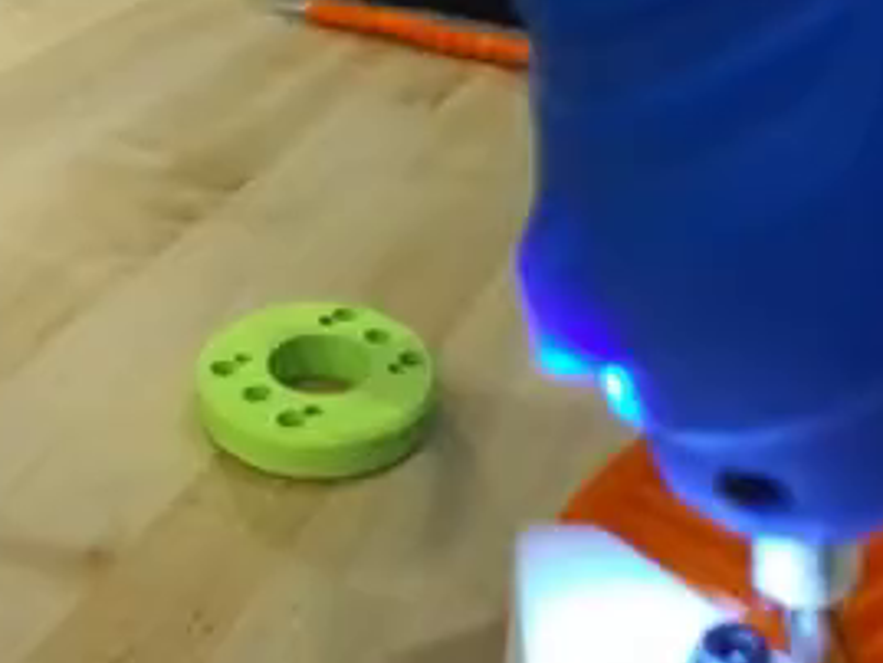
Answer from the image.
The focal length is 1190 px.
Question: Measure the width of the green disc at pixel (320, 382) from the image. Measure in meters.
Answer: 0.084

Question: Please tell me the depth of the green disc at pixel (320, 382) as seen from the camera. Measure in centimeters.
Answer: 45.6

